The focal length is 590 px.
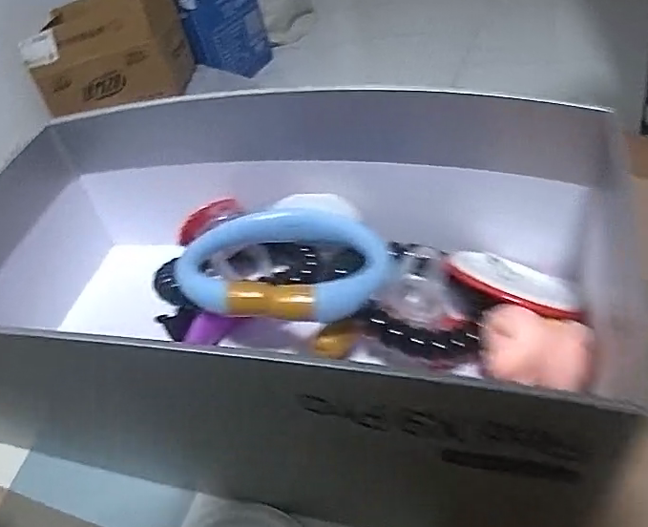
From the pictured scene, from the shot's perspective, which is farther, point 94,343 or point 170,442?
point 170,442

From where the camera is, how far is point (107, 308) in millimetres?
202

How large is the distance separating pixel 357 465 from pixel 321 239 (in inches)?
3.40

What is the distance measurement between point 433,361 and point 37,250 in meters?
0.14

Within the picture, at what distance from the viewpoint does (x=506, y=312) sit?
140 millimetres

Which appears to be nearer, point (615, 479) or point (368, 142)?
point (615, 479)

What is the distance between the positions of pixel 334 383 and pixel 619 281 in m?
0.06

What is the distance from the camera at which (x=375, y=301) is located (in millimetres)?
153

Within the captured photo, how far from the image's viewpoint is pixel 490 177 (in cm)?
16.4

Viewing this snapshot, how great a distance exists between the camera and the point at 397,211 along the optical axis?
7.13 inches

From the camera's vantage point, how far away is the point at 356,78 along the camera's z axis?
1.26 m

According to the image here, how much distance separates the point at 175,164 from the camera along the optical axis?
0.19m

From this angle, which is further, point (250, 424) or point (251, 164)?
point (251, 164)

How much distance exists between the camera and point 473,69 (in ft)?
4.05

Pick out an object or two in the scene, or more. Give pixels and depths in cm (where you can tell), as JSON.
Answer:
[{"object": "box", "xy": [235, 427], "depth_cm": 10.9}, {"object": "bangle", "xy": [282, 263]}]

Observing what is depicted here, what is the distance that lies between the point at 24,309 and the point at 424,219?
0.441 feet

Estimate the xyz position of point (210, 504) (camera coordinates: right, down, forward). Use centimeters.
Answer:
(-2.9, 6.1, 13.9)

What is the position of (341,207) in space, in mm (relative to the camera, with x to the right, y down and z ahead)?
(5, -17, 182)
